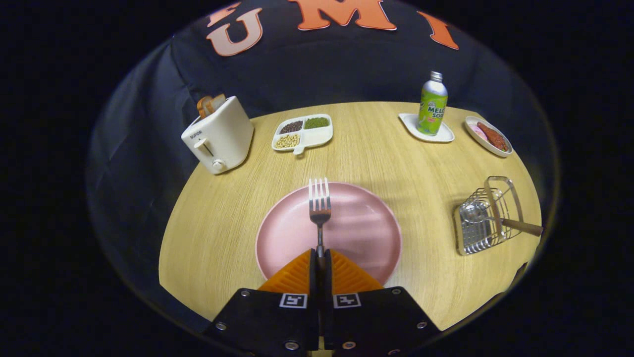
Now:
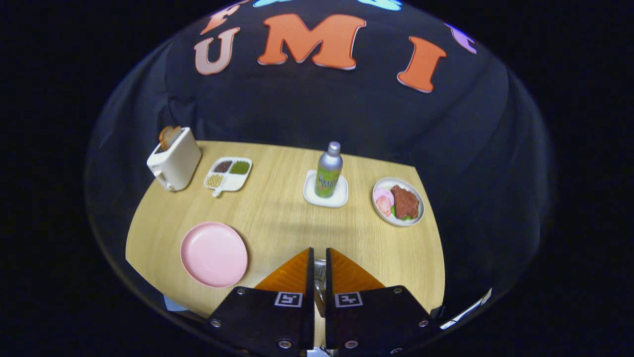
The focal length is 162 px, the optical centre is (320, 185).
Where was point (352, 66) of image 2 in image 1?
[394, 28]
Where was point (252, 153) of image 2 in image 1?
[321, 111]
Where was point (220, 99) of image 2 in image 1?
[259, 73]
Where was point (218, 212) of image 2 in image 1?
[309, 174]
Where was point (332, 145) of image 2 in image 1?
[431, 70]
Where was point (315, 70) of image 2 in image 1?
[361, 32]
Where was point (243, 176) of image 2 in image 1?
[328, 128]
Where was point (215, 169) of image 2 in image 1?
[282, 132]
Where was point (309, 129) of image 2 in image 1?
[372, 83]
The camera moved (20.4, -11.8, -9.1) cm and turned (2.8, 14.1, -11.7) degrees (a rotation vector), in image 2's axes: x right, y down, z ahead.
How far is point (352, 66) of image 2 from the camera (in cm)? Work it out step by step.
In image 1: (394, 28)
Lens distortion: too large to triangulate
Depth ~ 37.9 cm
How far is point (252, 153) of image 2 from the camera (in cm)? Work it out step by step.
In image 1: (321, 111)
Lens distortion: too large to triangulate
Depth ~ 59.1 cm
